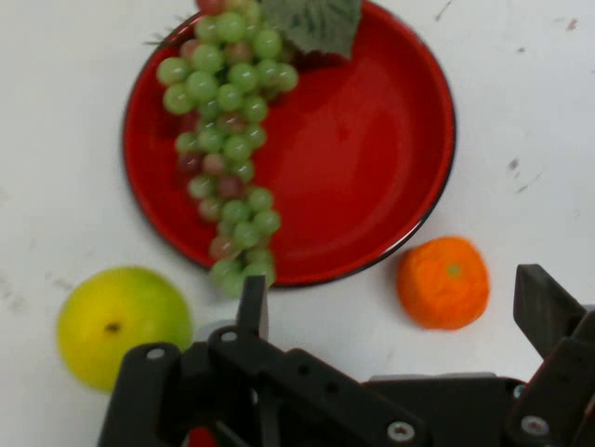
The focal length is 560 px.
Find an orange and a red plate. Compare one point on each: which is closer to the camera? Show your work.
Orange: pixel (443, 282), depth ~ 34.4 cm
Red plate: pixel (372, 158), depth ~ 41.8 cm
Compare the depths: 34.4 < 41.8
Closer to the camera: orange
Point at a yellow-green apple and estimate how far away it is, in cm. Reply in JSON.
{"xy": [122, 322], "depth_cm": 34.0}
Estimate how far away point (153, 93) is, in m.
0.409
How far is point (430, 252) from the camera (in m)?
0.356
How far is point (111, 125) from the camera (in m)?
0.451
